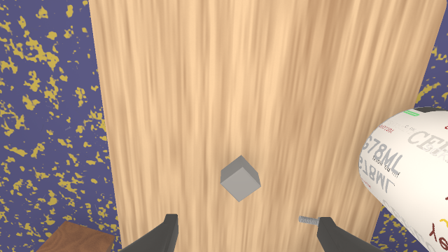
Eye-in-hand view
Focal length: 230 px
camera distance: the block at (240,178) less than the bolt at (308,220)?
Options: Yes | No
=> Yes
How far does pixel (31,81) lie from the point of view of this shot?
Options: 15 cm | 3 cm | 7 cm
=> 15 cm
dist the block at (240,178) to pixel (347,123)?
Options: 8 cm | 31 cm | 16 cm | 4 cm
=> 8 cm
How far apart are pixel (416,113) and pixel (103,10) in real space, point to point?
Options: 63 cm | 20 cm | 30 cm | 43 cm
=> 20 cm
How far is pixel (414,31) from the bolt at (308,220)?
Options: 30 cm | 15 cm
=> 15 cm
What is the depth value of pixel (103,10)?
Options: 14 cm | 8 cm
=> 14 cm
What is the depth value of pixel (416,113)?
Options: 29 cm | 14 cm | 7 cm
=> 14 cm
